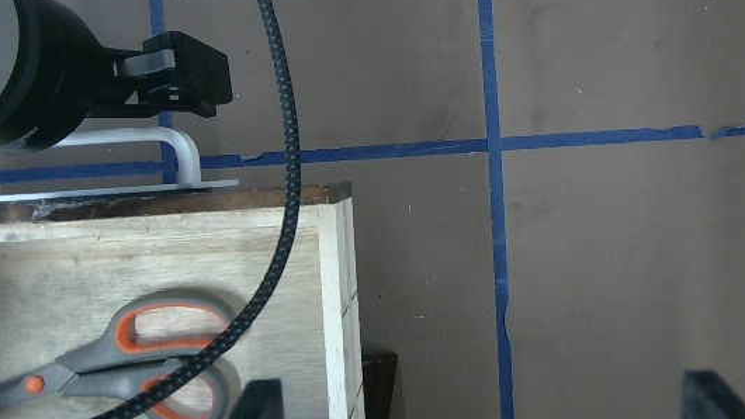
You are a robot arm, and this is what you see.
1. Sideways adjustment for the scissors?
a) left 19.3 centimeters
b) right 19.3 centimeters
a
2. Compute the depth of the scissors in camera coordinates.
a) 20.1 centimeters
b) 10.8 centimeters
c) 37.7 centimeters
c
